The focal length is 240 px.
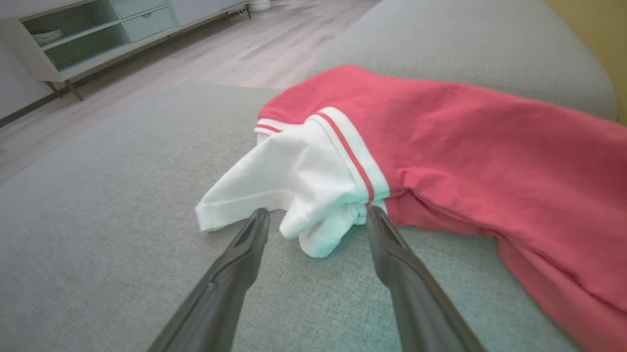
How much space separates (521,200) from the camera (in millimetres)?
129

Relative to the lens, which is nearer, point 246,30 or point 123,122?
point 123,122

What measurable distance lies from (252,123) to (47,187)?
0.779 ft

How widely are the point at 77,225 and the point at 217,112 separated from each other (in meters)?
0.195

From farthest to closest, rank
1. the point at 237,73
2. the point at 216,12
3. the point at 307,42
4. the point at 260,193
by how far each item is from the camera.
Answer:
1. the point at 216,12
2. the point at 307,42
3. the point at 237,73
4. the point at 260,193

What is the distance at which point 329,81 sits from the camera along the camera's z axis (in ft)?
0.665

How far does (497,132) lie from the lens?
135mm

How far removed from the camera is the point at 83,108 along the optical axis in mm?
1405

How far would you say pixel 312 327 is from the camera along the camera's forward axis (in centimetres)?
12.4

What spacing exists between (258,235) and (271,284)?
0.062 meters

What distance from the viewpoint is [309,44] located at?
5.604 feet

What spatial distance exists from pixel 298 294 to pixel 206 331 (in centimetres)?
8.0

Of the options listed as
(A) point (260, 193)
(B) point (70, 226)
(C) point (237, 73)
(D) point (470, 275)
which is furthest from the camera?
(C) point (237, 73)

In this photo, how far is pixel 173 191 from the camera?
0.211 meters

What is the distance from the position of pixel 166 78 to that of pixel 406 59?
167.9cm

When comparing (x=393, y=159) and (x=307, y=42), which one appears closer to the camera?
(x=393, y=159)

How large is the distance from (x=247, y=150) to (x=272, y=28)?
2443 mm

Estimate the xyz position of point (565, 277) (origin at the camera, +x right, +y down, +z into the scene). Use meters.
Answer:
(0.122, 0.040, 0.112)

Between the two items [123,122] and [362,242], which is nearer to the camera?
[362,242]

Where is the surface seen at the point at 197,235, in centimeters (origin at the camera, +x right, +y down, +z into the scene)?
(-8.5, 2.9, 17.4)

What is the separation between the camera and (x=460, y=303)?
0.120 metres

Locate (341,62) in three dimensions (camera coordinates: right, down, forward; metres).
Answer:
(0.055, -0.264, 0.476)

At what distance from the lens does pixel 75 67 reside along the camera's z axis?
4.708 feet
